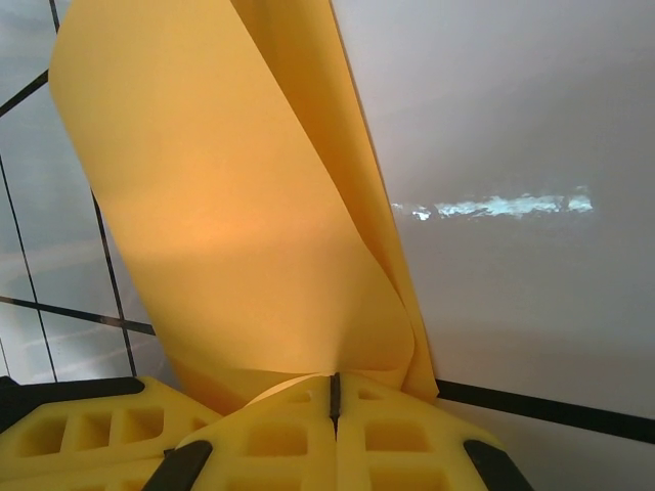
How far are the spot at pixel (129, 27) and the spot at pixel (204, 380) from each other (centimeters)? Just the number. 10.5
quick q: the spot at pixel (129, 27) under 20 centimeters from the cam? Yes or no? Yes.
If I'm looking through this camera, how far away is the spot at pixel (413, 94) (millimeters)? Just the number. 71
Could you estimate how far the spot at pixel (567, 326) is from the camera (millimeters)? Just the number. 64
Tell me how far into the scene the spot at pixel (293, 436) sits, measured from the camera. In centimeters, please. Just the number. 7.1
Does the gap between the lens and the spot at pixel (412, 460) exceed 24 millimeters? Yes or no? Yes.
